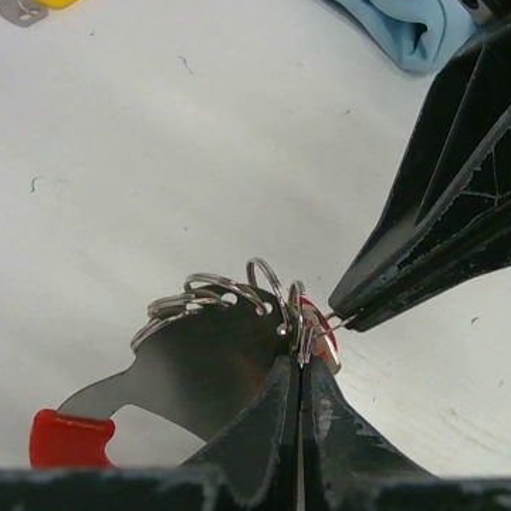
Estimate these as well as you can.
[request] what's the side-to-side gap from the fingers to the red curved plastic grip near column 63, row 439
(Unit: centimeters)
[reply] left by 6.1
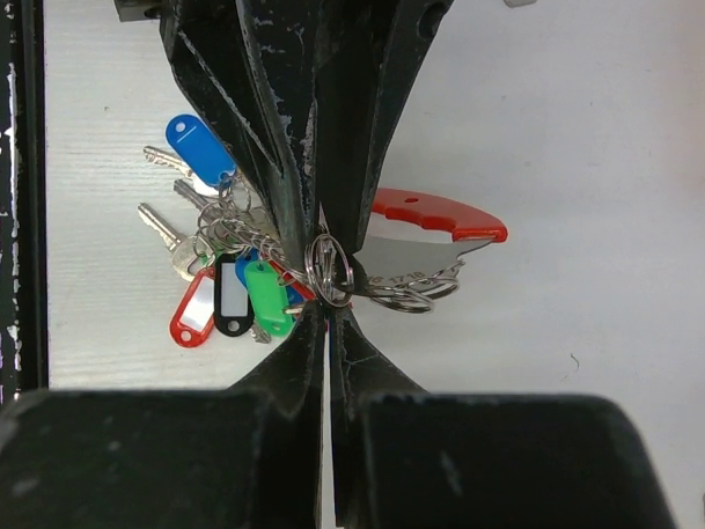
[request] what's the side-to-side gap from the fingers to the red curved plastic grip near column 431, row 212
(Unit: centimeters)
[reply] right by 4.2
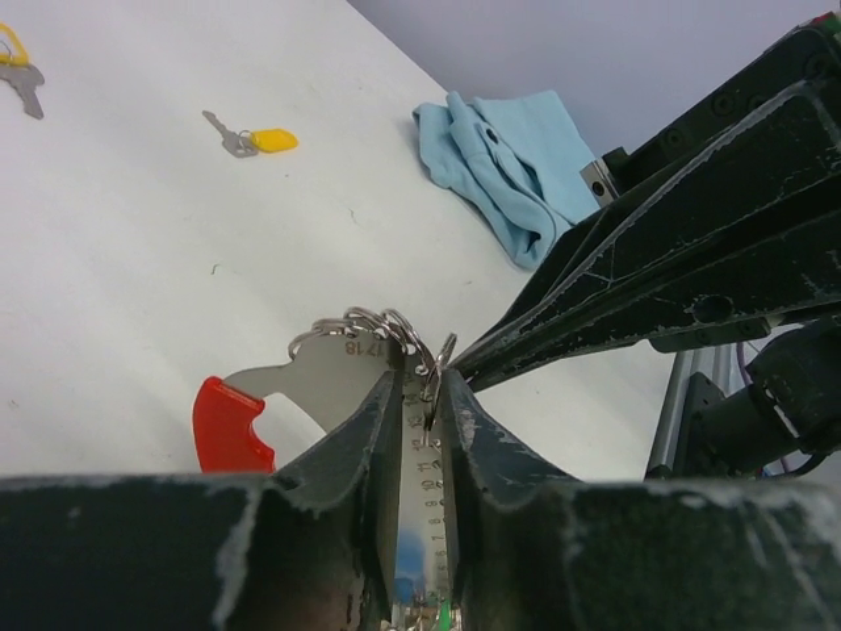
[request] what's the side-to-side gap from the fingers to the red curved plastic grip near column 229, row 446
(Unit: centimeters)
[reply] left by 6.9
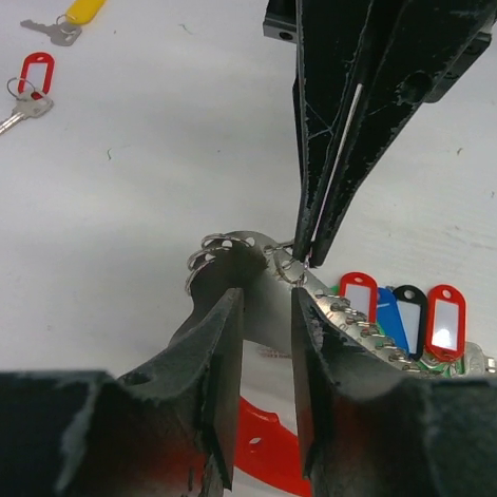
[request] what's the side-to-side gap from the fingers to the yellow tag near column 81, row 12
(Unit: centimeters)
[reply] left by 15.6
